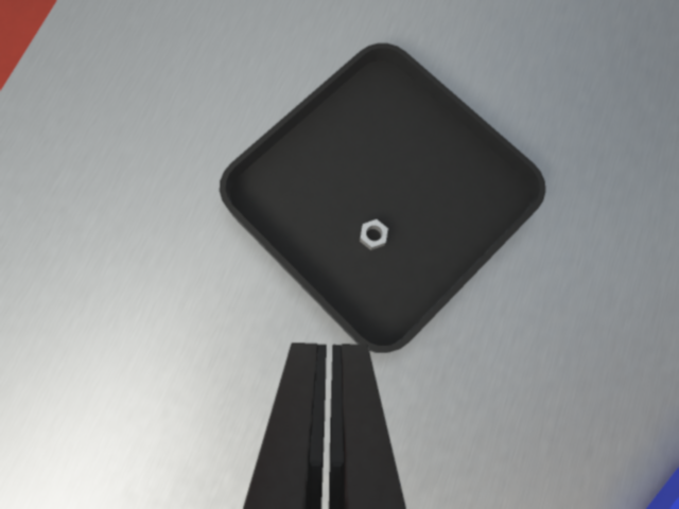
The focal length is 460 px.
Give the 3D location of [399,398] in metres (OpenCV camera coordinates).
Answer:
(0.037, 0.088, 0.283)

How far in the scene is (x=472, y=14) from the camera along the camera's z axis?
34.4 cm

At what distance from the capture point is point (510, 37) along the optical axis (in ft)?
1.11

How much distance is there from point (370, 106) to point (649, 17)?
22.2 centimetres

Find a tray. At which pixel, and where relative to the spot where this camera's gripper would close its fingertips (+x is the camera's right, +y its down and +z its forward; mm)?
(390,176), offset (37, -79, 216)

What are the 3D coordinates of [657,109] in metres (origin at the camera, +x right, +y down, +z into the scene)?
(0.225, -0.102, 0.328)

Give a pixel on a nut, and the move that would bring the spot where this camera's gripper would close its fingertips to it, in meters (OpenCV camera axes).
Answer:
(379, 228), offset (0.028, -0.044, 0.202)

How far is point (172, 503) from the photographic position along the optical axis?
26.9 centimetres

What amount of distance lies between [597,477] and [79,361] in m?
0.32

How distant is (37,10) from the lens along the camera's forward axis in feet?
4.67

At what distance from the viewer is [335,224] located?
0.997ft

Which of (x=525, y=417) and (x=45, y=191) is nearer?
(x=525, y=417)

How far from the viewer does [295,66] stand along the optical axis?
0.33 m

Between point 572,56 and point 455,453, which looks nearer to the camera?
point 455,453

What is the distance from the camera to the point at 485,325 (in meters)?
0.29

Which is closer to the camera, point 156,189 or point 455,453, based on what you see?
point 455,453

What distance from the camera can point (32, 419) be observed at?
278 mm

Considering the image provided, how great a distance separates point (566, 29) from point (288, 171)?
9.11 inches

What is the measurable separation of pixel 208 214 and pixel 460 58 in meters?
0.21
